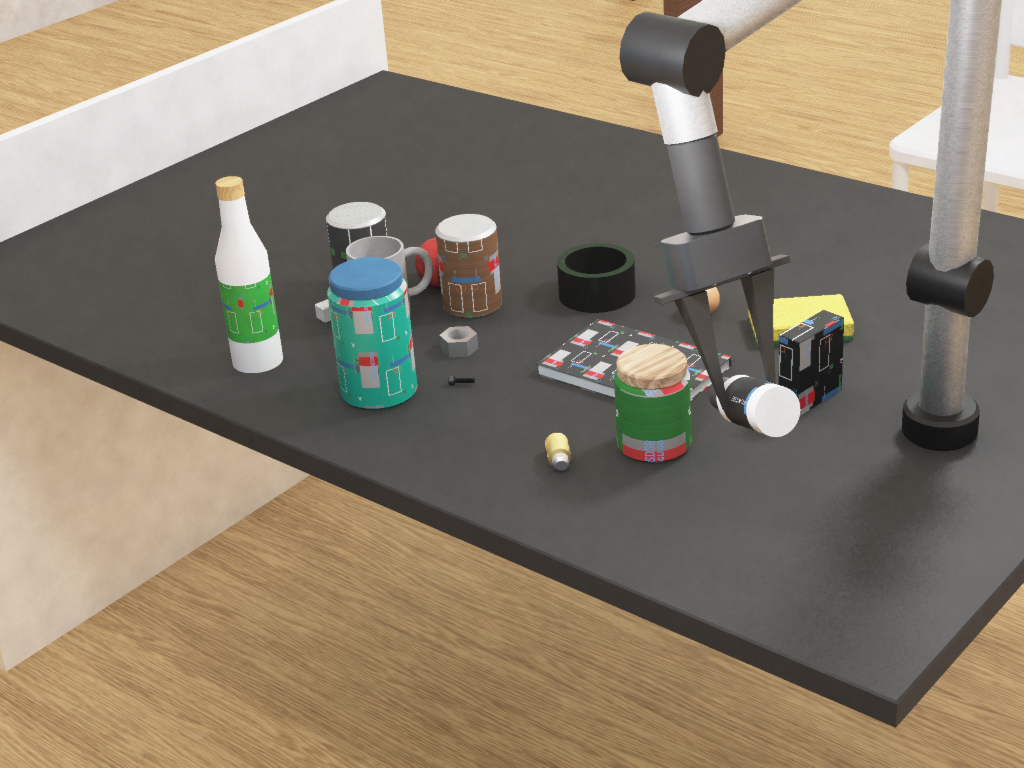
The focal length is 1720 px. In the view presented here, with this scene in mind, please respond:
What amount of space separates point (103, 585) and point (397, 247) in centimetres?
94.2

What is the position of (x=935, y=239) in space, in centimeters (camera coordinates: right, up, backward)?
(41.6, 14.2, -169.0)

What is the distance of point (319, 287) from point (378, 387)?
1.112ft

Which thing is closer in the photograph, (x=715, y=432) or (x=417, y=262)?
(x=715, y=432)

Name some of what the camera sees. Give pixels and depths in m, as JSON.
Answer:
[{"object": "bottle", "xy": [758, 405], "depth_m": 1.436}]

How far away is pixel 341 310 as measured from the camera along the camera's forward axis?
186.8 centimetres

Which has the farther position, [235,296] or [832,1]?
[832,1]

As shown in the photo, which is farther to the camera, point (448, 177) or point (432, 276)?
point (448, 177)

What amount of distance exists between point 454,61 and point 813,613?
351.0cm

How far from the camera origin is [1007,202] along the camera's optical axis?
12.528 ft

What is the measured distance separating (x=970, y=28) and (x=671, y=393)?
18.03 inches

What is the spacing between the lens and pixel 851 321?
6.501 feet

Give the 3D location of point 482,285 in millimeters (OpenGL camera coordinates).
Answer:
(-36, 119, -2080)

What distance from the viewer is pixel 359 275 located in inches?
73.96

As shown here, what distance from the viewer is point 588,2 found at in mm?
5241

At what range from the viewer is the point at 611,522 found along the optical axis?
171.0 centimetres

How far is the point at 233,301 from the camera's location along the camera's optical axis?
1977mm

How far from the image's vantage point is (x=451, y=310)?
2104 millimetres
